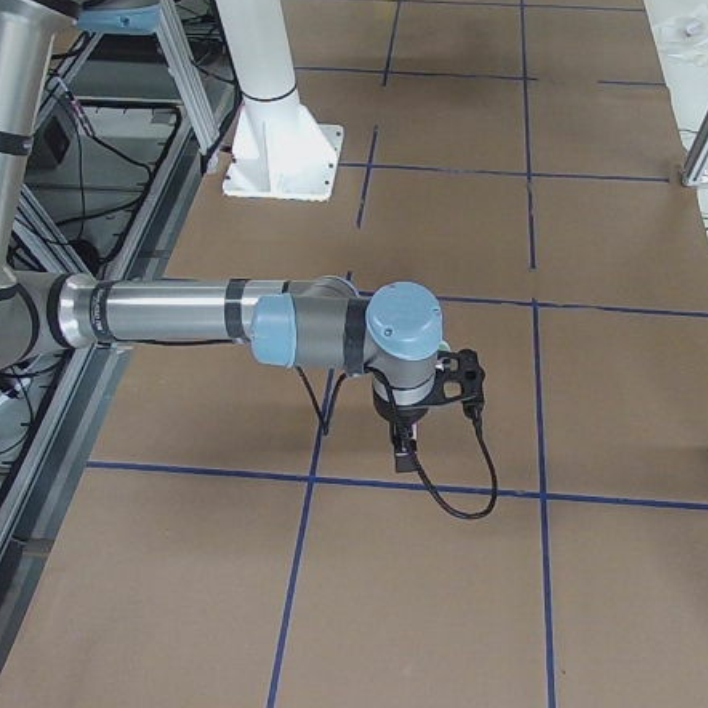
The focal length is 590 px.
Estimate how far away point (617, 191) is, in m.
1.441
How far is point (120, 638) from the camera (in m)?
0.886
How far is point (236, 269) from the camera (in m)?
1.295
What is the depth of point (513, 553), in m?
0.956
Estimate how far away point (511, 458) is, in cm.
104.6
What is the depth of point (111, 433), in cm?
106.9
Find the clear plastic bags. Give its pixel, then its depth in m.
(691, 40), 1.954 m
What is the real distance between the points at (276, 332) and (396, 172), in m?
0.960
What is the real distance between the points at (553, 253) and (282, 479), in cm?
74.2
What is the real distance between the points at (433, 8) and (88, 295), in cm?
161.1
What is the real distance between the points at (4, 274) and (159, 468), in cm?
52.1
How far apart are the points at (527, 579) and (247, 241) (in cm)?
91.2
